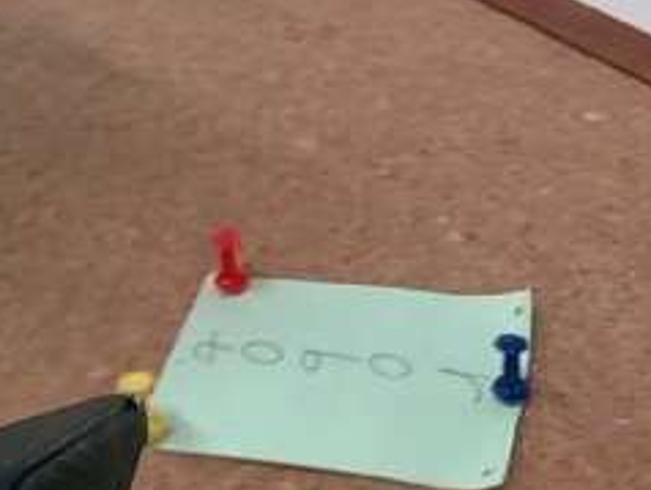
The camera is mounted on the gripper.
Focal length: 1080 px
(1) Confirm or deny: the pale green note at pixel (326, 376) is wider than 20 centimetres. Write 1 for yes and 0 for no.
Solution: 0
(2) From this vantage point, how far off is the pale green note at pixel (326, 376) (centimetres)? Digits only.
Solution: 22.5
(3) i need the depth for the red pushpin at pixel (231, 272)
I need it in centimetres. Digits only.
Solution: 24.4
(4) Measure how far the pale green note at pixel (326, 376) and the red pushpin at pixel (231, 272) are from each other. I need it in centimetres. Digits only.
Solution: 3.8
